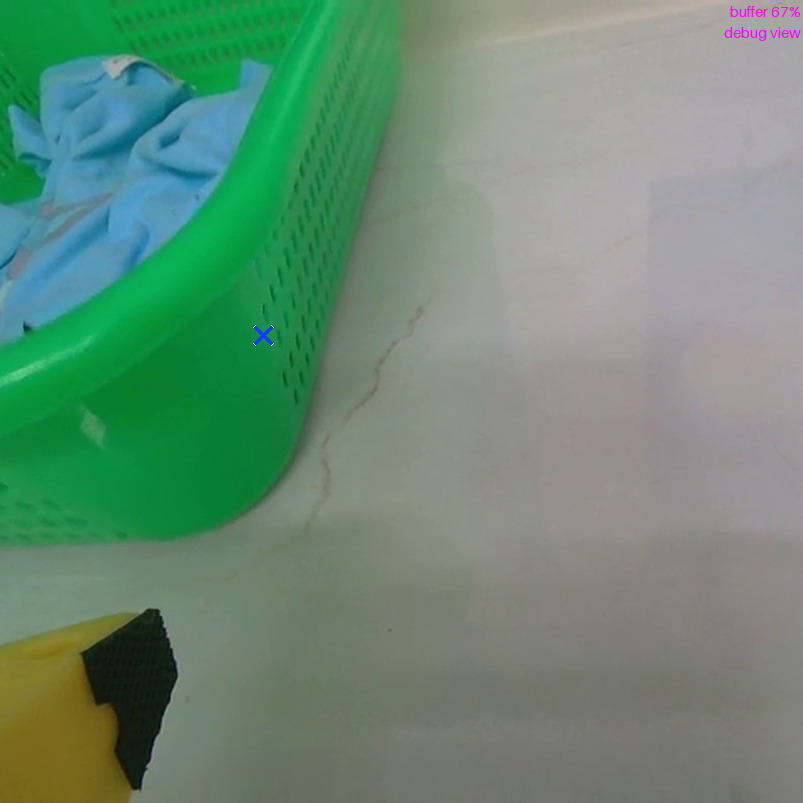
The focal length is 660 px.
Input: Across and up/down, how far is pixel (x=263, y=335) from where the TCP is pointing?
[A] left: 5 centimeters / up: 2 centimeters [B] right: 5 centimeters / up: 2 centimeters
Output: A
